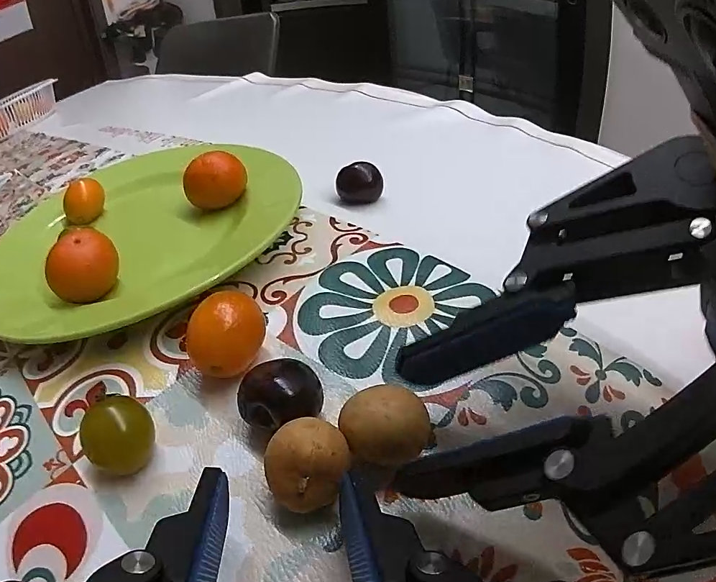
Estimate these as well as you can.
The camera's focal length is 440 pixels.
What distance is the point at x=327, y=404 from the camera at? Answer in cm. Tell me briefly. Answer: The point at x=327, y=404 is at a depth of 15.8 cm.
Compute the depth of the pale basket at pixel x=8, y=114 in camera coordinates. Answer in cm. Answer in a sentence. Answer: The pale basket at pixel x=8, y=114 has a depth from the camera of 64.8 cm.
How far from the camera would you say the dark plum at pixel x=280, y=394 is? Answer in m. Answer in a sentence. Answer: The camera is separated from the dark plum at pixel x=280, y=394 by 0.136 m.
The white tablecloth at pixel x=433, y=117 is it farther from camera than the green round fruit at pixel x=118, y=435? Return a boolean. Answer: true
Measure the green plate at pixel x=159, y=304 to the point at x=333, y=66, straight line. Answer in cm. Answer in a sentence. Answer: distance from the green plate at pixel x=159, y=304 to the point at x=333, y=66 is roughly 243.4 cm
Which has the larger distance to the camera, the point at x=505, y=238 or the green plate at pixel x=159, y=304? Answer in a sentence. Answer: Measured from the camera, the farther of the point at x=505, y=238 and the green plate at pixel x=159, y=304 is the point at x=505, y=238.
